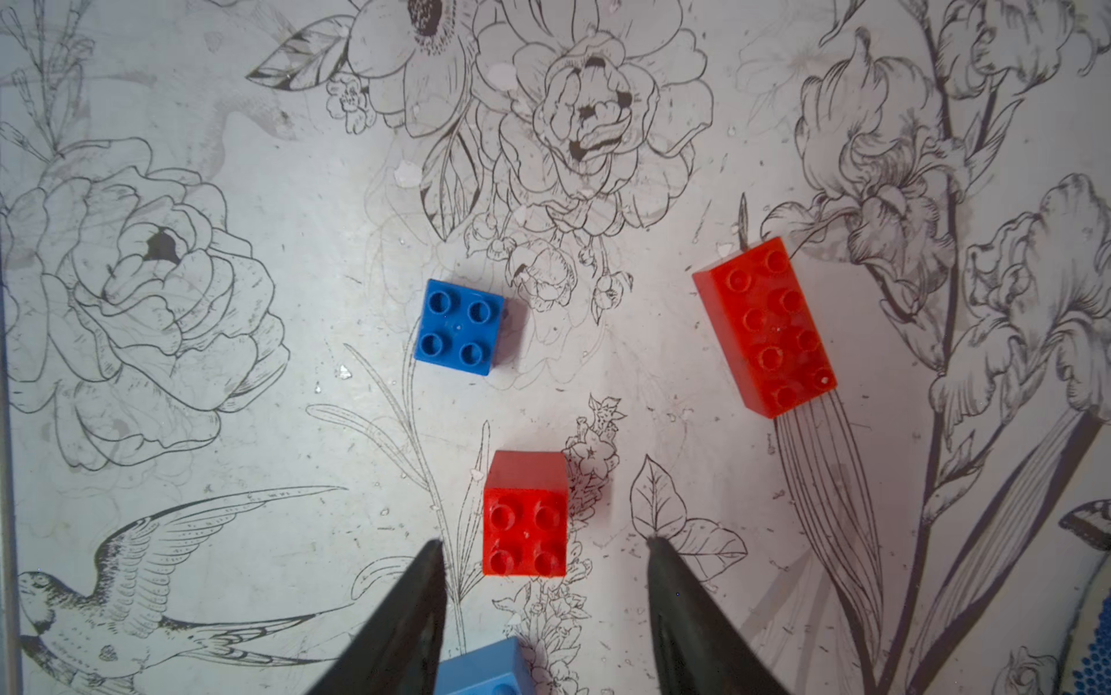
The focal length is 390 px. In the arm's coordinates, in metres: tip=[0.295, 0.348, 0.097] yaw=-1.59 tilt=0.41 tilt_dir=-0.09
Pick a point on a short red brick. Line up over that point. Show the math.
Short red brick: pixel (524, 518)
Going straight down, the gripper lands at: (544, 473)
Gap right in the image ~ -0.008 m
Gap up in the image ~ -0.012 m
Image right, in the arm's axes = (cos(yaw), sin(yaw)) = (cos(-1.59), sin(-1.59)) = (-0.019, -1.000)
Image up, in the arm's axes = (-sin(yaw), cos(yaw)) = (1.000, -0.019)
Move = gap right * image right + gap up * image up = -0.008 * (-0.019, -1.000) + (-0.012) * (1.000, -0.019) = (-0.012, 0.008) m
Target = tip + move = (0.295, 0.348) + (-0.012, 0.008) = (0.283, 0.356) m
Distance to move = sqrt((-0.012)**2 + 0.008**2) = 0.014 m
Lined up before moving (within 0.02 m)? 0.014 < 0.02, so yes
